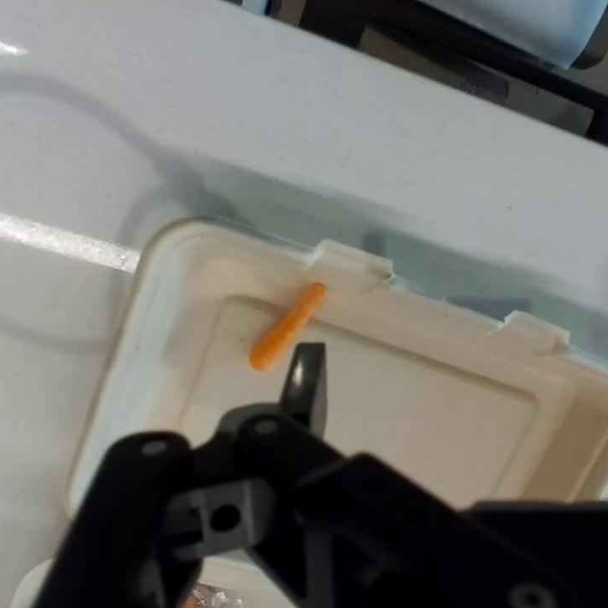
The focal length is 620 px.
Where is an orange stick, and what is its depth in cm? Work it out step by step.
Location: (277, 340)
Endpoints: (252, 367), (325, 288)
Size in the image = sqrt((325 - 252)^2 + (367 - 288)^2) = 108 px
Actual size: about 4.6 cm
Distance = focal length * actual size / size in the image = 620 * 4.6 / 108 = 26.4 cm
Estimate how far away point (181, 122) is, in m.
0.236
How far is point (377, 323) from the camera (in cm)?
27.5
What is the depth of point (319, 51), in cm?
23.3
